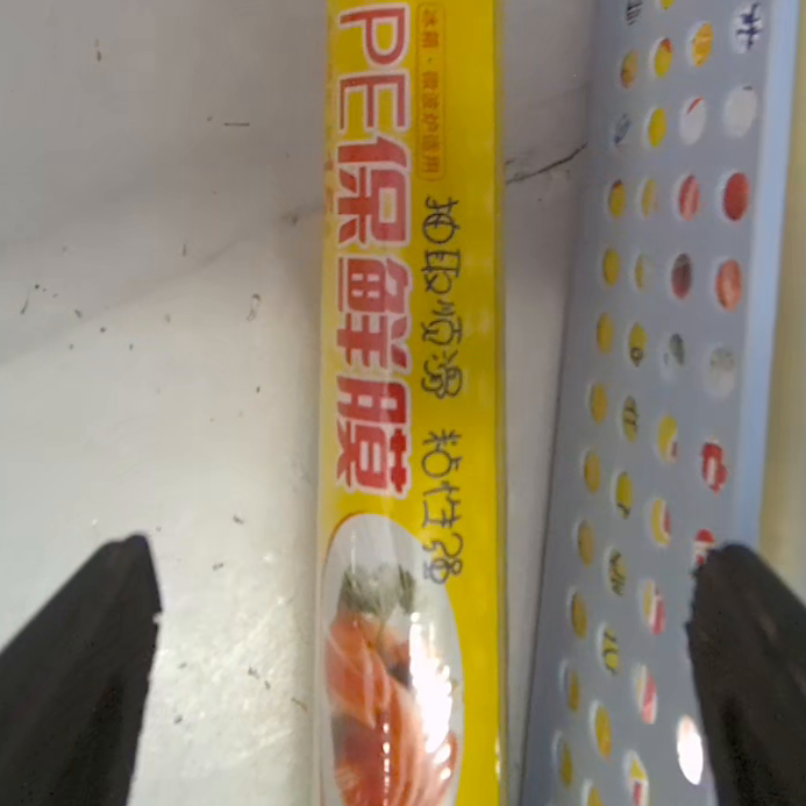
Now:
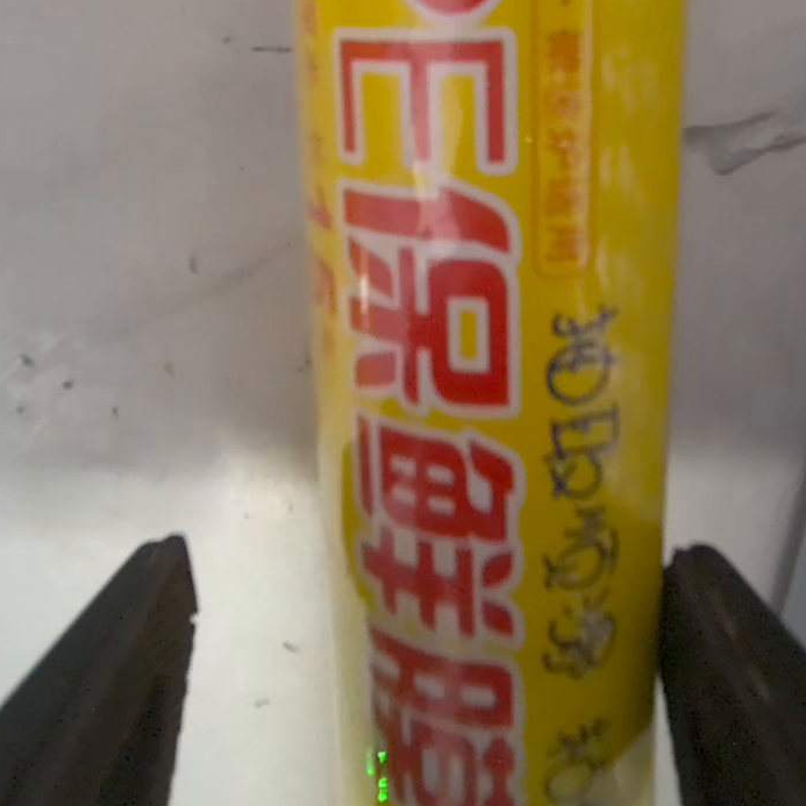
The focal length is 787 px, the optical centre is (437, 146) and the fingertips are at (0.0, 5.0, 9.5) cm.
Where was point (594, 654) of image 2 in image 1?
[450, 387]
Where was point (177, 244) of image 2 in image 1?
[175, 239]
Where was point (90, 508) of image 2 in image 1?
[111, 411]
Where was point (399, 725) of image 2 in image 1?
[349, 432]
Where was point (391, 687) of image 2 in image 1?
[345, 409]
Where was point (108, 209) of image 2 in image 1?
[136, 217]
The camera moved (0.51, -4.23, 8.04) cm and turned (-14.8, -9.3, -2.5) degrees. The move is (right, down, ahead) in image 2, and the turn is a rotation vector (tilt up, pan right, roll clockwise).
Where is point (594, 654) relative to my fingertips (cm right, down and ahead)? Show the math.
Match in image 1: (450, 387)
Lens distortion: small
Corrected for the turn = (450, 387) rotated by (14.8, 9.3, 2.5) degrees = (571, 181)
Parallax in y = 181 - 654 = -473 px
Pixels from centre = 181 - 146 = 35 px
Depth = (focal length * move down - pixels from centre * move ahead) / parallax = (787 * (-4.23) - 35 * 8.04) / (-473) = (-3329.01 - 281.4) / (-473) = -3610.41 / (-473) = 7.6 cm
Right of the camera ≈ 1.5 cm
Down from the camera ≈ 4.6 cm
From the fingertips = (right, down, depth) - fingertips = (1.5, 4.6, 7.6) - (0.0, 5.0, 9.5) = (1.5, -0.4, -1.9) cm
Would closing now pinch that exact spot? maybe
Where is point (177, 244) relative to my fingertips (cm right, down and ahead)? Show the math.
Match in image 1: (175, 239)
Lens distortion: small
Corrected for the turn = (175, 239) rotated by (14.8, 9.3, 2.5) degrees = (311, 26)
Parallax in y = 26 - 244 = -218 px
Pixels from centre = 26 - 146 = -120 px
Depth = (focal length * move down - pixels from centre * move ahead) / parallax = (787 * (-4.23) - (-120) * 8.04) / (-218) = (-3329.01 - (-964.8)) / (-218) = -2364.21 / (-218) = 10.8 cm
Right of the camera = (x - centre x) * depth / focal length = (177 - 437) * 10.8 / 787 = -3.6 cm
Down from the camera = (y - centre y) * depth / focal length = (244 - 146) * 10.8 / 787 = 1.3 cm
From the fingertips = (right, down, depth) - fingertips = (-3.6, 1.3, 10.8) - (0.0, 5.0, 9.5) = (-3.6, -3.7, 1.3) cm
Would closing now pinch that exact spot? no
